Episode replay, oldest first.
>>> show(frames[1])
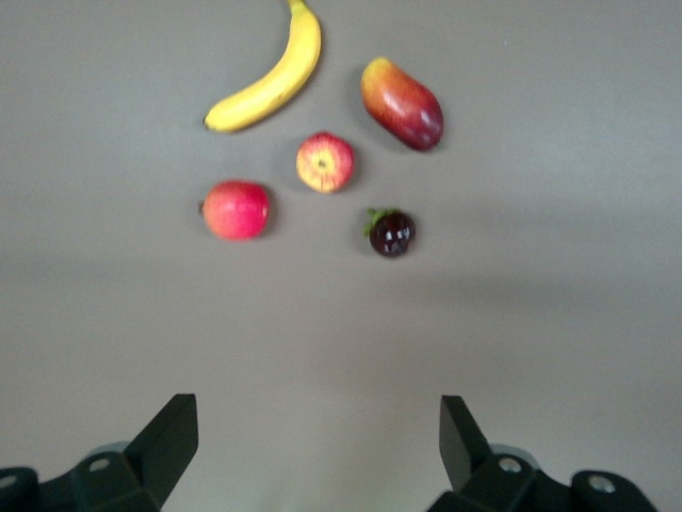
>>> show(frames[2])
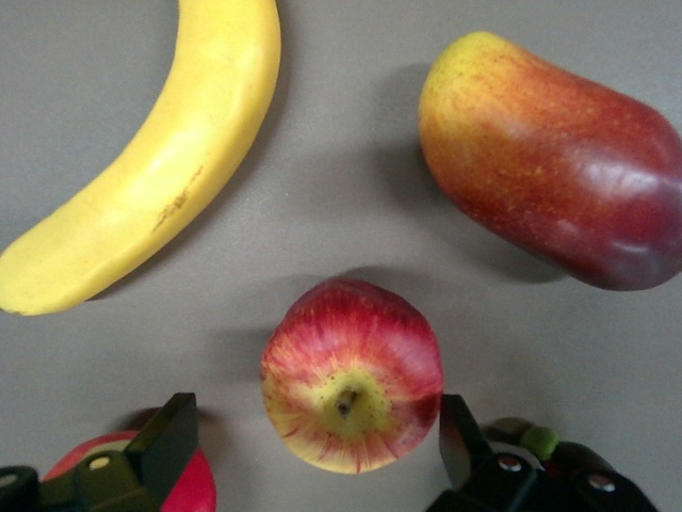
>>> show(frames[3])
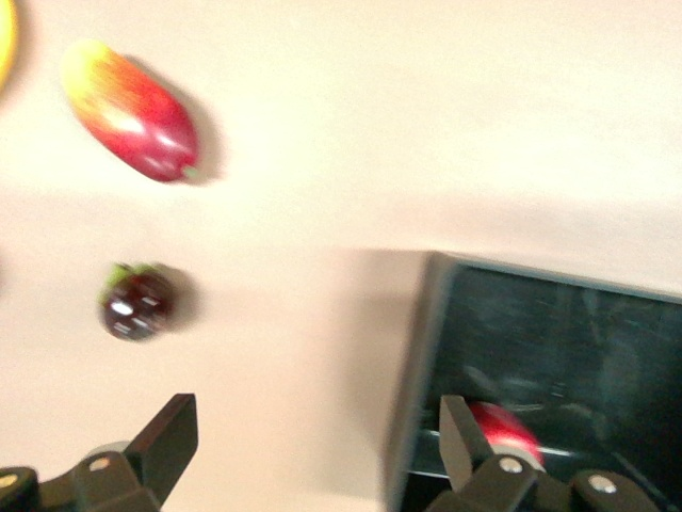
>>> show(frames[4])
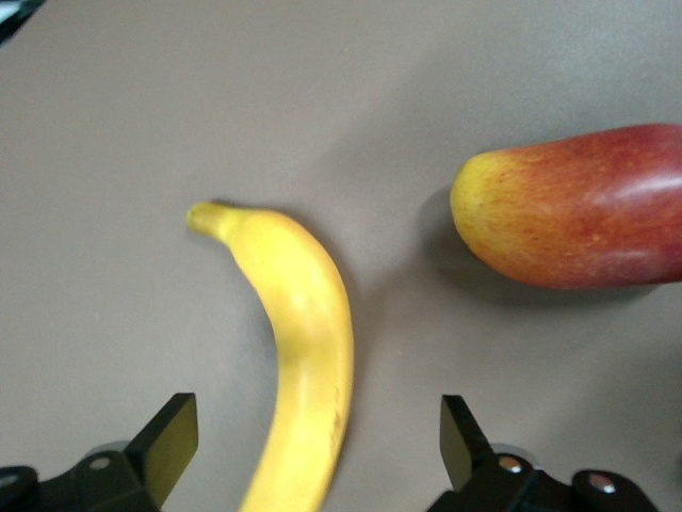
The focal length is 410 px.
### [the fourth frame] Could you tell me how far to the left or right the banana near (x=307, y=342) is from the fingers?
left 0.6 cm

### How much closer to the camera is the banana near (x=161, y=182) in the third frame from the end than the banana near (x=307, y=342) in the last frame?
2.8 cm

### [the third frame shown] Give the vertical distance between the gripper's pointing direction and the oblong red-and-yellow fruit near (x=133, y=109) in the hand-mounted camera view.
up 15.8 cm

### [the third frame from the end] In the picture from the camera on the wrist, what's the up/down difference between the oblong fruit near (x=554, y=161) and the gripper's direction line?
up 9.7 cm

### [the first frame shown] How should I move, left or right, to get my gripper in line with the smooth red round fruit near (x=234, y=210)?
left

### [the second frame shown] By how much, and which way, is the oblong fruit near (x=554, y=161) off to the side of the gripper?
right 7.9 cm

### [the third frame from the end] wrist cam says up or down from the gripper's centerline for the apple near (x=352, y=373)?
up

